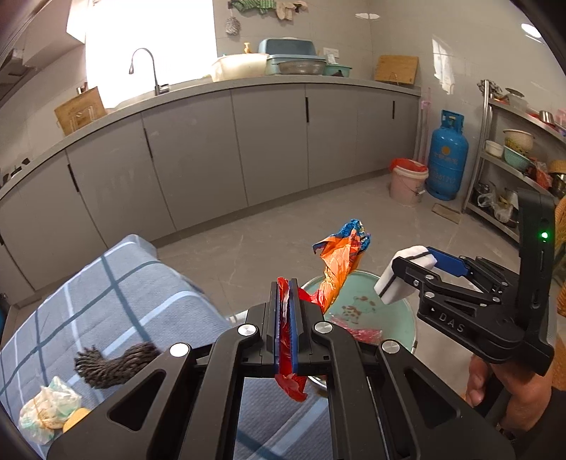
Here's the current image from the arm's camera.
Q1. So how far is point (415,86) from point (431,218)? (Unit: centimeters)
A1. 121.7 cm.

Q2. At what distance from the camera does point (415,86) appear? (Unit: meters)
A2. 1.316 m.

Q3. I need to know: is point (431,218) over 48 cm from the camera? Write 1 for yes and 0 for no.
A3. 1

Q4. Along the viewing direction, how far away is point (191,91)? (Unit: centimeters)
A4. 75.3 cm.

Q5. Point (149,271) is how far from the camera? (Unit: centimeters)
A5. 29.0 cm.

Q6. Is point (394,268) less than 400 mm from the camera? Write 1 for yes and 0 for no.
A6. 1

